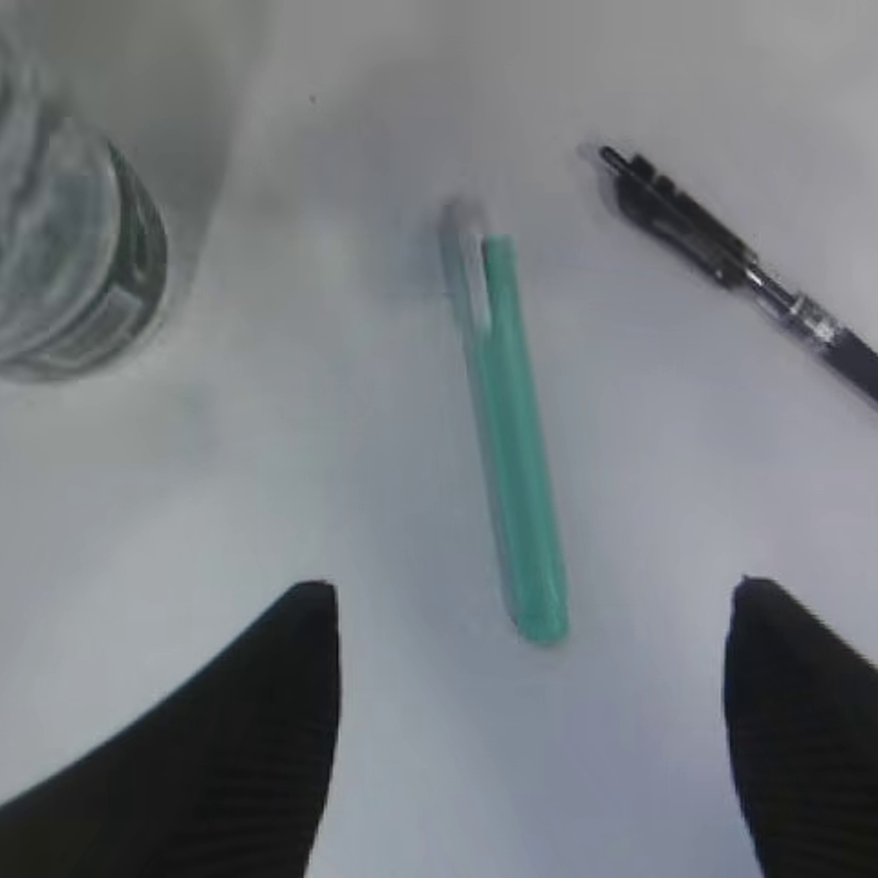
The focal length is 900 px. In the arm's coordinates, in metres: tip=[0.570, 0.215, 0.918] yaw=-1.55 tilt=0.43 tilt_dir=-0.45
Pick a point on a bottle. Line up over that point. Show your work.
Bottle: at (33, 240)
Where the gripper would land: (429, 526)
Gap right in the image ≈ -0.071 m
Gap up in the image ≈ 0.056 m
Image right, in the arm's axes = (cos(yaw), sin(yaw)) = (cos(-1.55), sin(-1.55)) = (0.021, -1.000)
Image up, in the arm's axes = (-sin(yaw), cos(yaw)) = (1.000, 0.021)
Move = gap right × image right + gap up × image up = -0.071 × (0.021, -1.000) + 0.056 × (1.000, 0.021) = (0.055, 0.072) m
Goal = tip + move = (0.570, 0.215) + (0.055, 0.072) = (0.625, 0.287) m
Length of the move = √(0.055² + 0.072²) = 0.091 m
Lined up to begin with (within 0.02 m)? 0.091 ≥ 0.02, so no
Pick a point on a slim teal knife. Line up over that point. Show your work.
Slim teal knife: at (514, 441)
Where the gripper would land: (429, 526)
Gap right in the image ≈ 0.024 m
Gap up in the image ≈ 0.025 m
Image right, in the arm's axes = (cos(yaw), sin(yaw)) = (cos(-1.55), sin(-1.55)) = (0.021, -1.000)
Image up, in the arm's axes = (-sin(yaw), cos(yaw)) = (1.000, 0.021)
Move = gap right × image right + gap up × image up = 0.024 × (0.021, -1.000) + 0.025 × (1.000, 0.021) = (0.026, -0.023) m
Goal = tip + move = (0.570, 0.215) + (0.026, -0.023) = (0.596, 0.192) m
Length of the move = √(0.026² + (-0.023)²) = 0.035 m
Lined up to begin with (within 0.02 m)? 0.035 ≥ 0.02, so no
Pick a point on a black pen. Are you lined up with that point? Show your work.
Black pen: at (765, 302)
Where the gripper would land: (429, 526)
Gap right in the image ≈ 0.103 m
Gap up in the image ≈ 0.068 m
Image right, in the arm's axes = (cos(yaw), sin(yaw)) = (cos(-1.55), sin(-1.55)) = (0.021, -1.000)
Image up, in the arm's axes = (-sin(yaw), cos(yaw)) = (1.000, 0.021)
Move = gap right × image right + gap up × image up = 0.103 × (0.021, -1.000) + 0.068 × (1.000, 0.021) = (0.070, -0.102) m
Goal = tip + move = (0.570, 0.215) + (0.070, -0.102) = (0.640, 0.113) m
Length of the move = √(0.070² + (-0.102)²) = 0.124 m
Lined up (within 0.02 m)? 0.124 ≥ 0.02, so no
